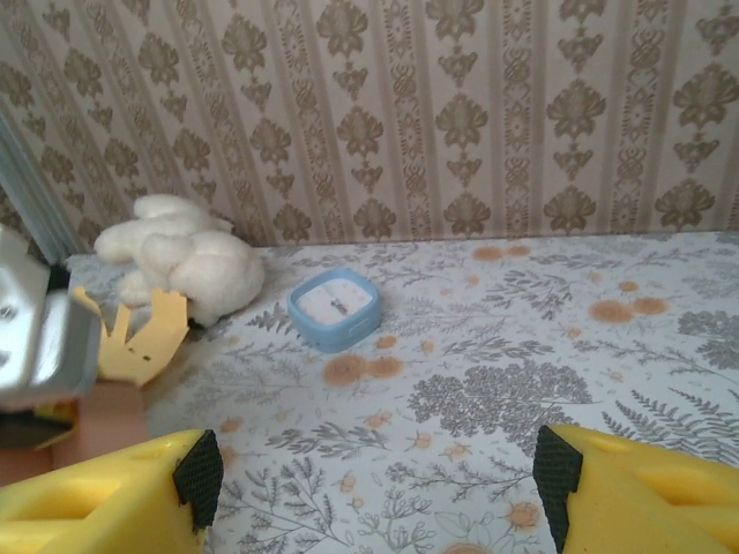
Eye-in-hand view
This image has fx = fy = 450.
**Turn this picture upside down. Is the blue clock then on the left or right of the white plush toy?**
left

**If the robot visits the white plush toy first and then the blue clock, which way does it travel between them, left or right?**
right

